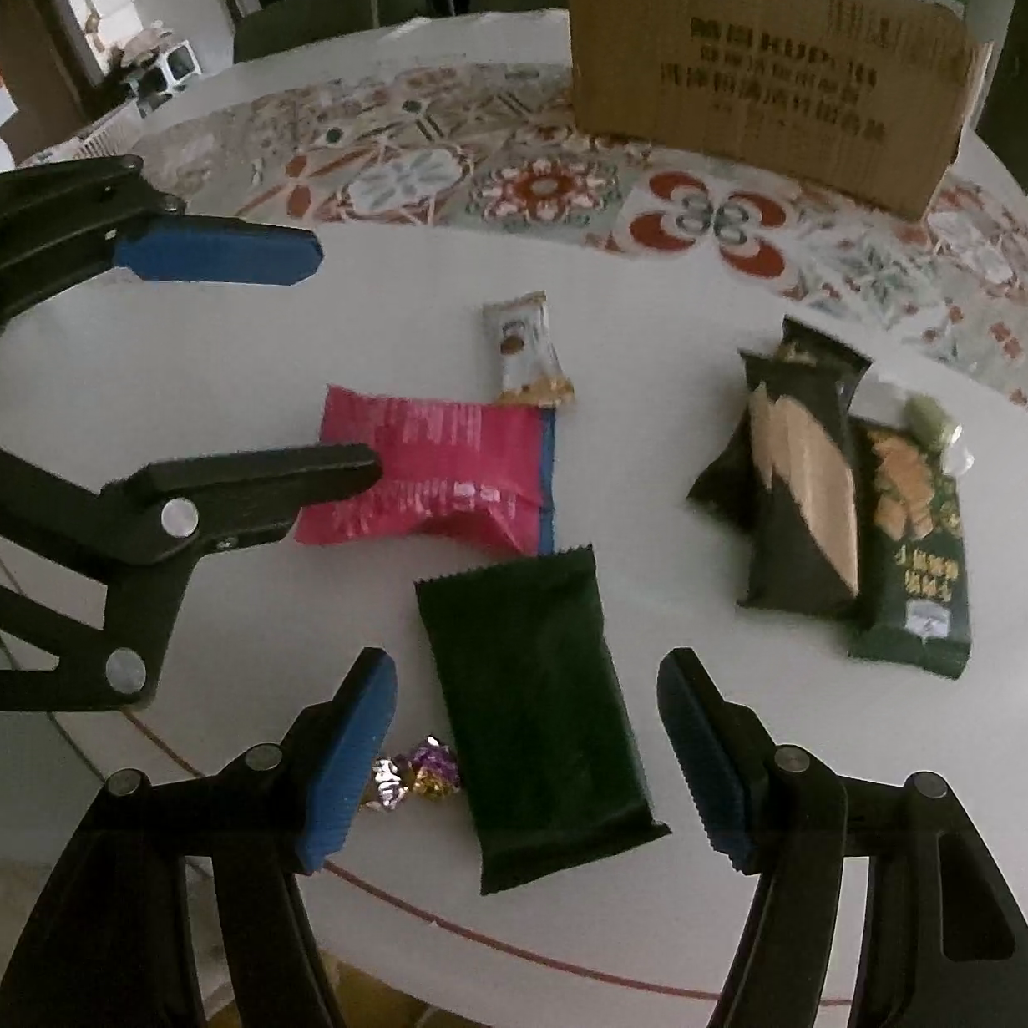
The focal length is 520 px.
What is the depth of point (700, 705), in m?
0.090
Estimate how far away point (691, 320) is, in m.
0.188
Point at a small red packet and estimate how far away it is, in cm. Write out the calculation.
Position in the image: (466, 468)
Edge pixels: (424, 532), (430, 400)
Size in pixels = sqrt((430 - 424)^2 + (532 - 400)^2) = 132 px
Real size: about 4.0 cm
Distance = focal length * real size / size in pixels = 520 * 4.0 / 132 = 15.8 cm
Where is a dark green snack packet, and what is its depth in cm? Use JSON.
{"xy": [549, 762], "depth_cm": 12.3}
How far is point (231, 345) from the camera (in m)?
0.211
